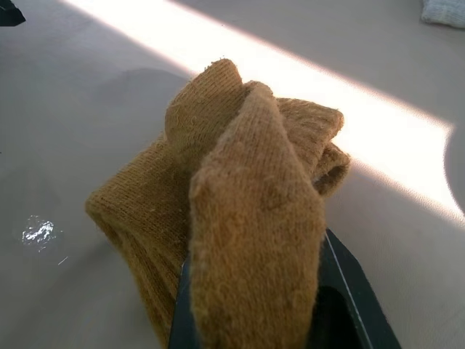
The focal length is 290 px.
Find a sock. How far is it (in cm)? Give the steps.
Pixel: (257, 214)
Endpoints: (192, 216), (323, 216)
Span in pixels = 323 - 192 = 131 px
True span ≈ 2.8 cm
Depth = focal length · true span / span in pixels = 290 · 2.8 / 131 = 6.2 cm
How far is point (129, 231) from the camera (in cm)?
8.8
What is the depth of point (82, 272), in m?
0.103
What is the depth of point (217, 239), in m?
0.056
